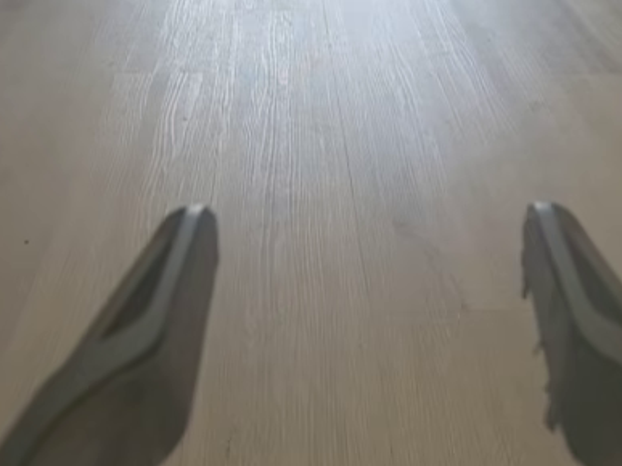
Between the surface at (195, 61) and the surface at (376, 278), which is further from where the shot was taken? Reply in plain English.
It's the surface at (195, 61).
What's the depth to the surface at (44, 357)? Reply in plain English.
818 millimetres or so.
If I'm looking through this camera, how far away is the surface at (609, 114)? Reply in plain English.
1207 millimetres, roughly.
The surface at (158, 138) is how far from the camera? Reply in plain English.
Close to 1151 millimetres.
closest to cam between the surface at (378, 111) and the surface at (261, 428)? Reply in plain English.
The surface at (261, 428) is closer to the camera.
Next, the distance between the surface at (378, 111) and the surface at (376, 278). Reply in plain English.
394 millimetres or so.
